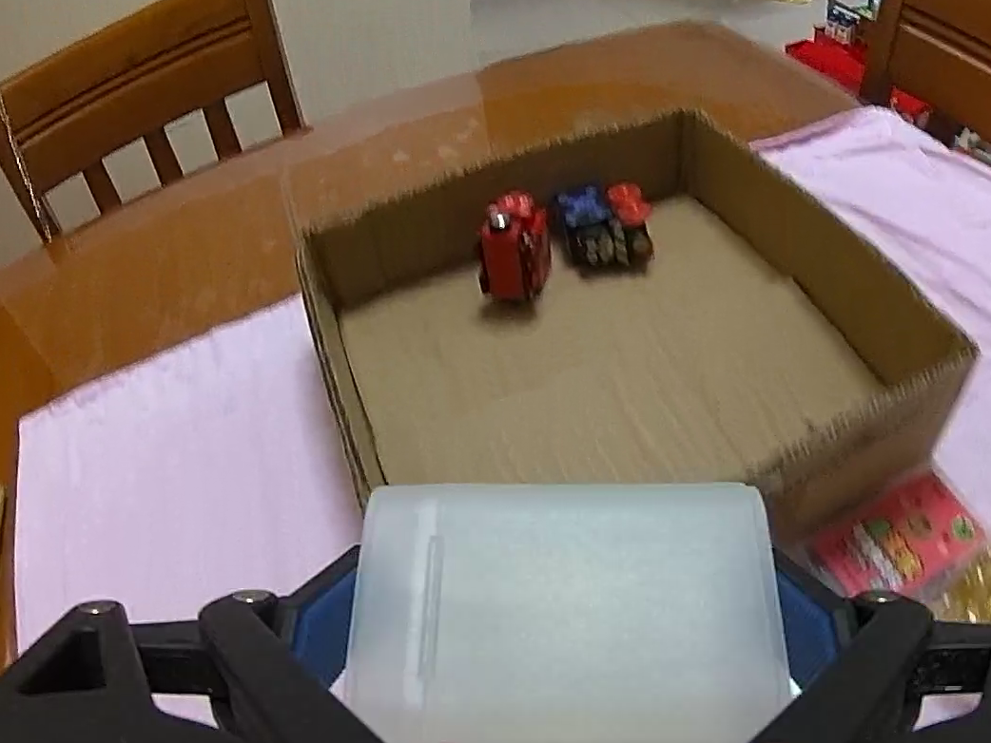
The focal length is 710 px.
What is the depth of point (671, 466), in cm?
31.0
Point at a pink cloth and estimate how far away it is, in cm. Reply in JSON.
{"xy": [187, 479], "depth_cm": 34.0}
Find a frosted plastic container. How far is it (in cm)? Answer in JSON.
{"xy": [573, 620], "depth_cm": 11.3}
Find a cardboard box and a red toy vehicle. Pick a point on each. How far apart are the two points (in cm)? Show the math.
Cardboard box: at (768, 354), depth ≈ 34.8 cm
Red toy vehicle: at (515, 234), depth ≈ 35.3 cm
Gap across the image ≈ 14.2 cm
Depth gap = 35.3 − 34.8 = 0.5 cm
Distance = √(gap across the image² + depth gap²) = √(14.2² + 0.5²) = 14.2 cm
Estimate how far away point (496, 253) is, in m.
0.360
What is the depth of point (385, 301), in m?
0.399
